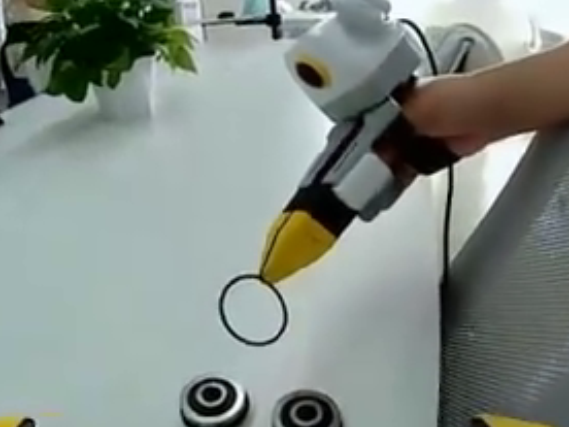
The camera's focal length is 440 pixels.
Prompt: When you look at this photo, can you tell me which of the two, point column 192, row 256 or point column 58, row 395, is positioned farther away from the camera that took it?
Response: Of the pair point column 192, row 256 and point column 58, row 395, the one farther out is point column 192, row 256.

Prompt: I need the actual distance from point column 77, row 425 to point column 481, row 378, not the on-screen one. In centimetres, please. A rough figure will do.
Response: In the real scene, point column 77, row 425 and point column 481, row 378 are separated by 28cm, point to point.

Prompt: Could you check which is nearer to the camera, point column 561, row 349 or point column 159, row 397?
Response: Between point column 561, row 349 and point column 159, row 397, the one closer to the camera is point column 561, row 349.

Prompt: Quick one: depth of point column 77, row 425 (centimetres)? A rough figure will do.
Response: The camera's distance to point column 77, row 425 comes out to 25cm.

